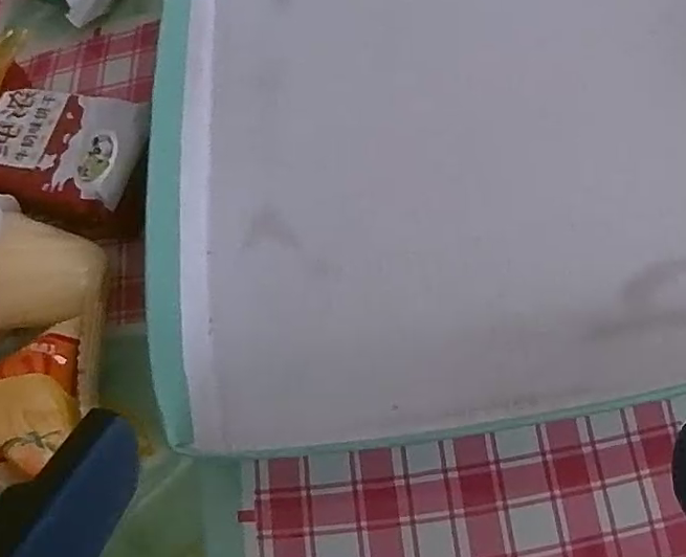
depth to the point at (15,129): 7.8 inches
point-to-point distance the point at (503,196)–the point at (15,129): 6.5 inches
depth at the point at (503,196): 7.4 inches
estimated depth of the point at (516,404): 6.7 inches
